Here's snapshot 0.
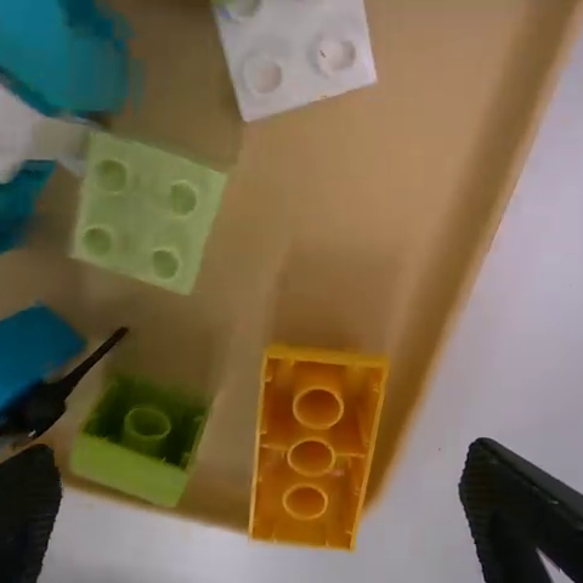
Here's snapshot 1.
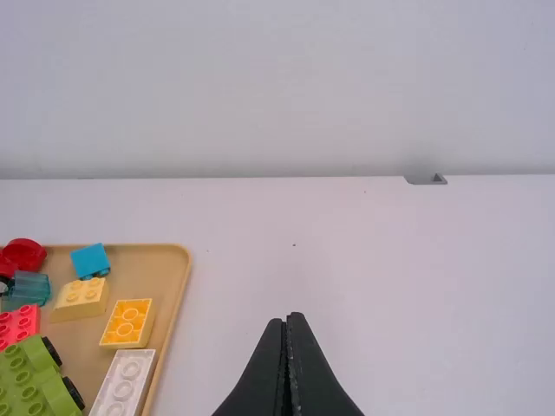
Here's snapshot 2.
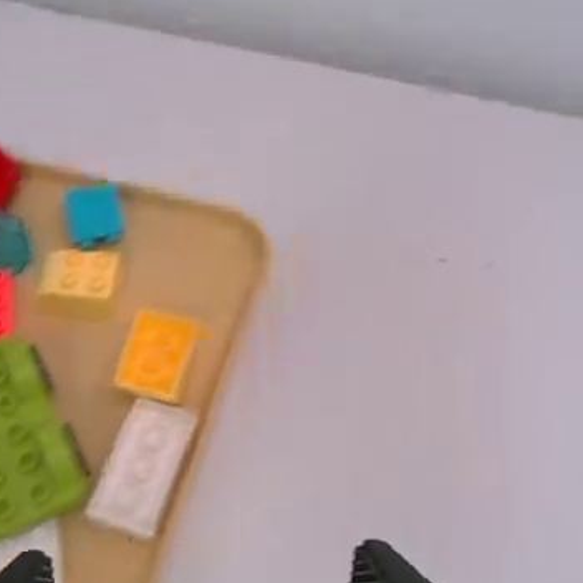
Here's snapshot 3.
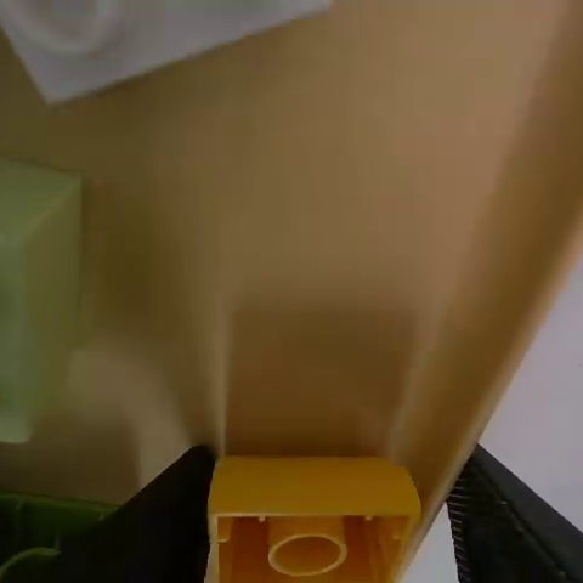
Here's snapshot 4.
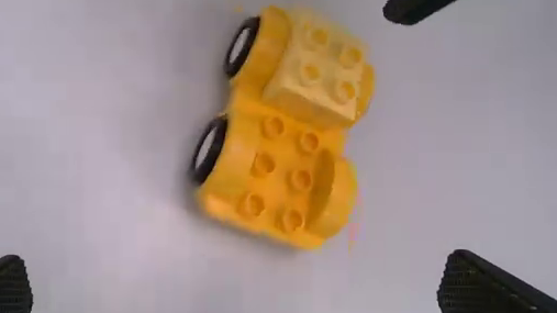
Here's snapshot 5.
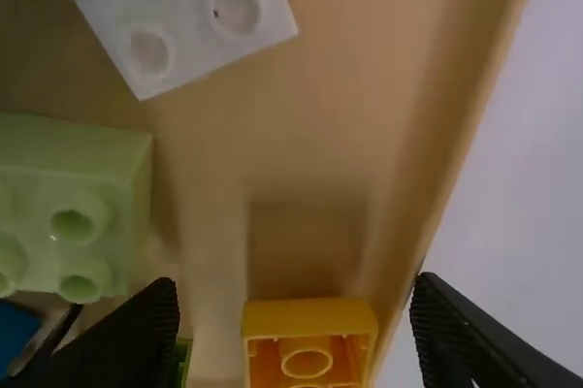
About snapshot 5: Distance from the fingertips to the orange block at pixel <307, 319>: 0.8cm.
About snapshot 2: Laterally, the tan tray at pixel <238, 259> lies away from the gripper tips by 2.2cm right.
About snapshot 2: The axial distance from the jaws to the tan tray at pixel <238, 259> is 30.1cm.
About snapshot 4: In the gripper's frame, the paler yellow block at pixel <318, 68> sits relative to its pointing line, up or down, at 2.1cm up.
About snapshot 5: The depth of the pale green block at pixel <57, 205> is 6.5cm.
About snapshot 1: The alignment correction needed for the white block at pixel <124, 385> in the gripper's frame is 12.2cm left and 15.8cm down.
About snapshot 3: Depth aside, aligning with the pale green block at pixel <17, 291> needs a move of 3.2cm left and 5.2cm up.
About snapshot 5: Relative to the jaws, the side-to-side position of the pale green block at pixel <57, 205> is 4.2cm left.
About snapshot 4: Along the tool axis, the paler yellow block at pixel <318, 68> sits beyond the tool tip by 7.8cm.
